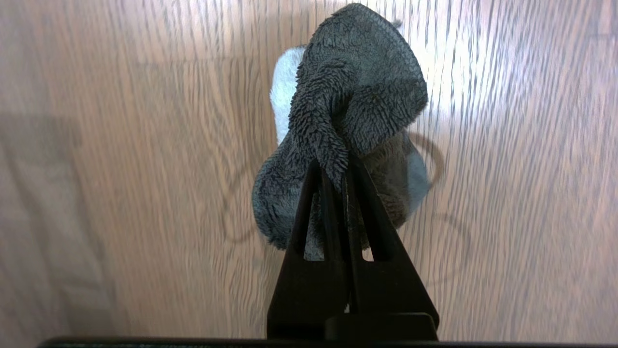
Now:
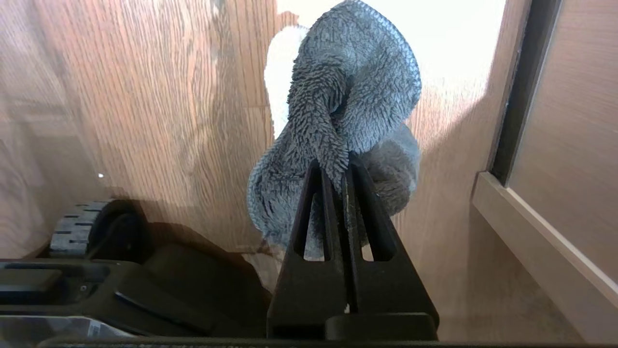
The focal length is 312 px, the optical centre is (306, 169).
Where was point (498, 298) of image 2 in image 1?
out of view
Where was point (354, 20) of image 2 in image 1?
moved
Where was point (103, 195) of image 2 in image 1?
out of view
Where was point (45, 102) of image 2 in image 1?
[83, 278]
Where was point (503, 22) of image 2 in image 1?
out of view
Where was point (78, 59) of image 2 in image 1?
[117, 247]
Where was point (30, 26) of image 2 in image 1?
[77, 215]
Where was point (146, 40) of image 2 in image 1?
[184, 240]
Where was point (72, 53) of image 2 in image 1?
[112, 242]
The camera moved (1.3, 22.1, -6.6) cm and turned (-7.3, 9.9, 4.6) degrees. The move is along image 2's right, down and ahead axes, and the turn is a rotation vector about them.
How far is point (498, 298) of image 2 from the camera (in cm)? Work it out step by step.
Match in image 1: out of view, so can't triangulate
Depth ~ 63.6 cm
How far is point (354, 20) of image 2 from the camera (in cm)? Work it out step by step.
Match in image 1: it moved, so can't triangulate
Depth ~ 12.9 cm
